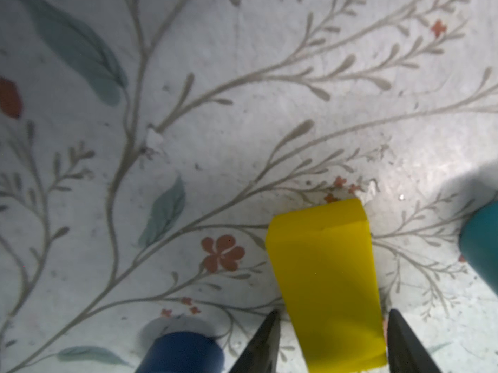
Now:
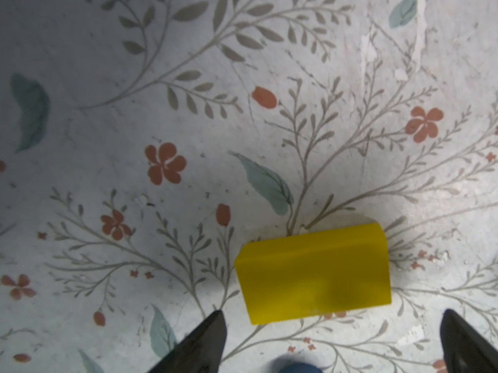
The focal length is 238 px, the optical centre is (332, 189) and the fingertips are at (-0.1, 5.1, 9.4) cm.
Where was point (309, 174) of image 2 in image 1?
[147, 33]
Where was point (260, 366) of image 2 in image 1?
[125, 334]
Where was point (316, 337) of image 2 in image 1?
[200, 297]
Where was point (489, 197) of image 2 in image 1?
[434, 98]
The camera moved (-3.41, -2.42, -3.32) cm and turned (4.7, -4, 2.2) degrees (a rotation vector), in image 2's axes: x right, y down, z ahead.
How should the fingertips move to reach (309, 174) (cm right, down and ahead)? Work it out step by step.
In image 1: (147, 33)
Lens distortion: small
Without the rotation = (147, 33) rotated by (-4.7, 4, -2.2) degrees = (175, 72)
Disparity in x = 175 - 309 = -134 px
Pixels from centre = 175 - 332 = -157 px
Depth = (focal length * move right - pixels from centre * move ahead) / disparity = (238 * (-3.41) - (-157) * (-3.32)) / (-134) = (-811.58 - 521.24) / (-134) = -1332.82 / (-134) = 9.9 cm
Right of the camera = (x - centre x) * depth / focal length = (309 - 332) * 9.9 / 238 = -1.0 cm
Down from the camera = (y - centre y) * depth / focal length = (174 - 189) * 9.9 / 238 = -0.6 cm
From the fingertips = (right, down, depth) - fingertips = (-1.0, -0.6, 9.9) - (-0.1, 5.1, 9.4) = (-0.9, -5.7, 0.5) cm
If I closed now, would that point be between the fingertips? no
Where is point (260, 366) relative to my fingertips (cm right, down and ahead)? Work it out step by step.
In image 1: (125, 334)
Lens distortion: small
Without the rotation = (125, 334) rotated by (-4.7, 4, -2.2) degrees = (148, 361)
Disparity in x = 148 - 260 = -112 px
Pixels from centre = 148 - 332 = -184 px
Depth = (focal length * move right - pixels from centre * move ahead) / disparity = (238 * (-3.41) - (-184) * (-3.32)) / (-112) = (-811.58 - 610.88) / (-112) = -1422.46 / (-112) = 12.7 cm
Right of the camera ≈ -3.9 cm
Down from the camera ≈ 8.9 cm
From the fingertips = (right, down, depth) - fingertips = (-3.9, 8.9, 12.7) - (-0.1, 5.1, 9.4) = (-3.8, 3.8, 3.3) cm
If I closed now, would that point be between the fingertips? no
